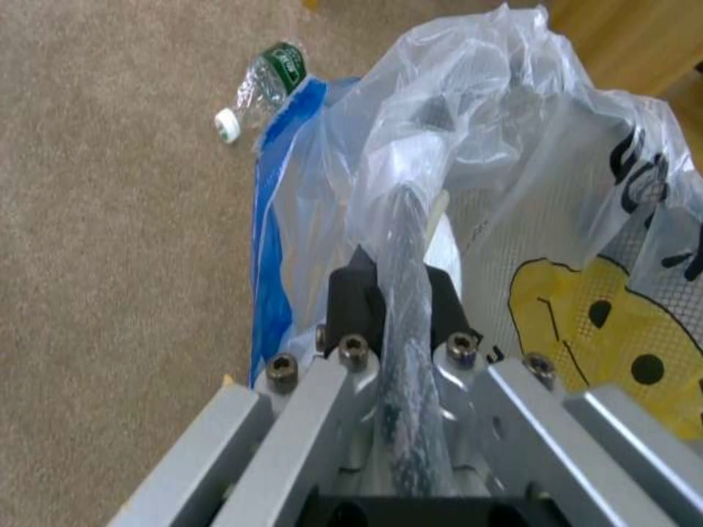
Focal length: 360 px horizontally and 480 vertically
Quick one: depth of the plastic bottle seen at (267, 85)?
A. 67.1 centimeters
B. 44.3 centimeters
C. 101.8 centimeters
B
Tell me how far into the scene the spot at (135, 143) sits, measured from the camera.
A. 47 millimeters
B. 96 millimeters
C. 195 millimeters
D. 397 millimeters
D
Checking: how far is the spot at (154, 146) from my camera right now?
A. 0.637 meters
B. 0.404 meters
B
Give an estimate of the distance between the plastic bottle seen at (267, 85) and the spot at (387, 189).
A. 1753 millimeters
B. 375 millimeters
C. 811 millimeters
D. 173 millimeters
B
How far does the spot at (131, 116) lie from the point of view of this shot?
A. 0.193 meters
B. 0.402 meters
B
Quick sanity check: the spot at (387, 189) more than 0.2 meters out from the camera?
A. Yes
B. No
B
